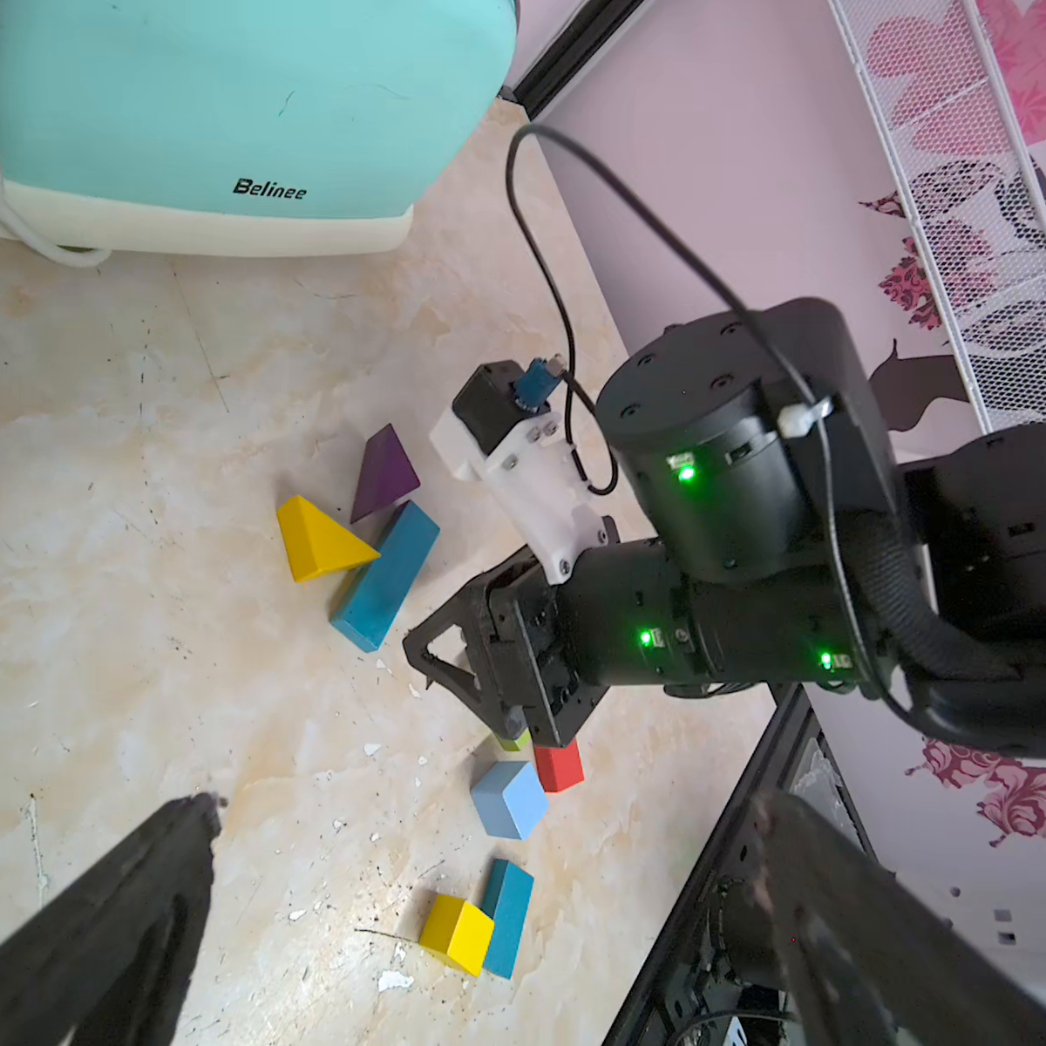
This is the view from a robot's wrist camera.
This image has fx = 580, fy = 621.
Camera-to-yellow block at [461, 927] range? Roughly is fine. -> 306 millimeters
The yellow block at [461, 927] width? Roughly is fine. -> 35 millimeters
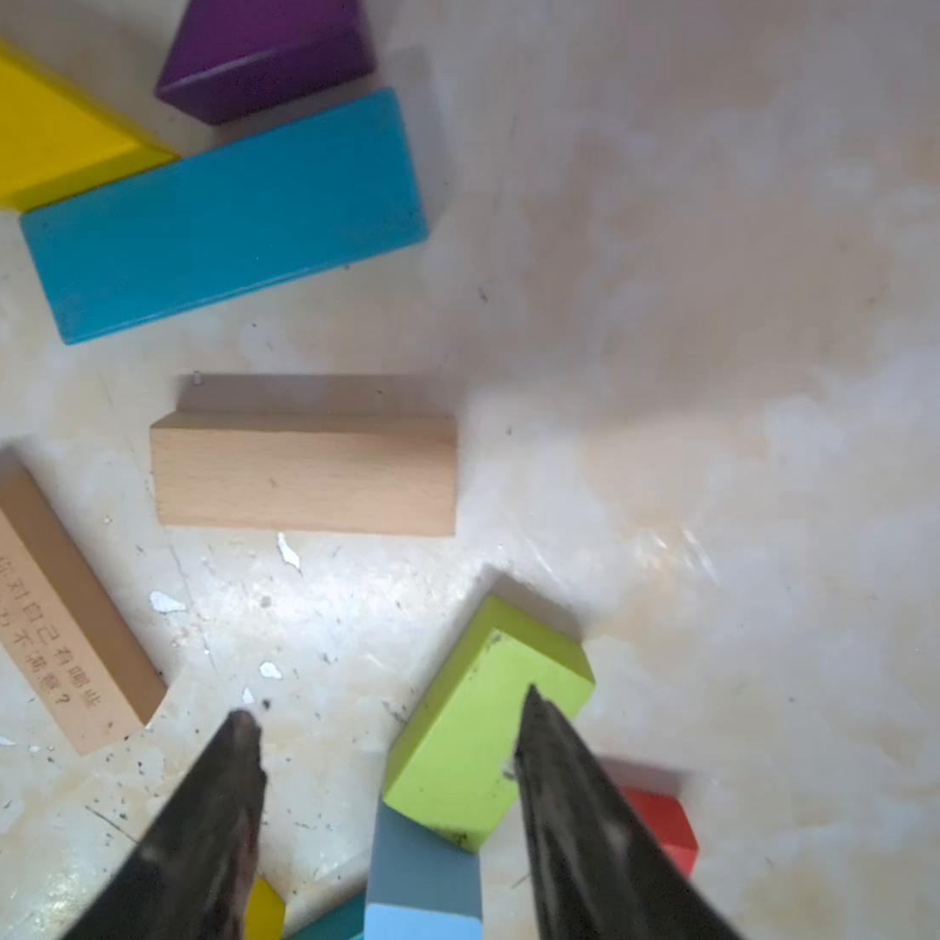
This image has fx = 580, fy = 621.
Camera-to-teal block at [292, 203] range? Roughly is fine. -> 125 millimeters
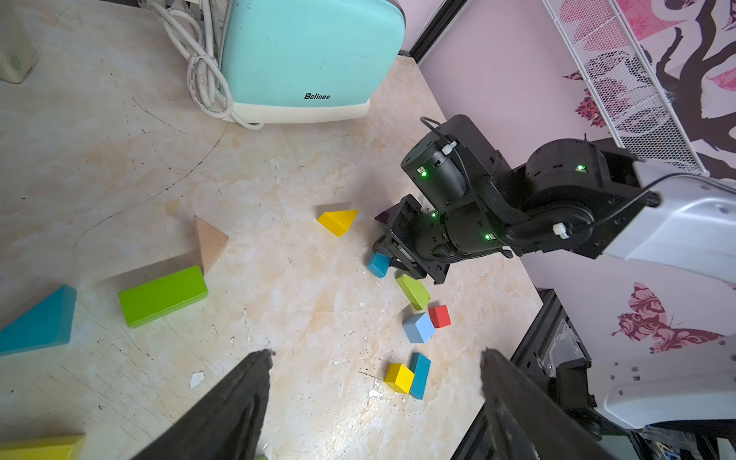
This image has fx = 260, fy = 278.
Camera-to-green block at [174, 291] range? Roughly is fine. -> 235 millimeters
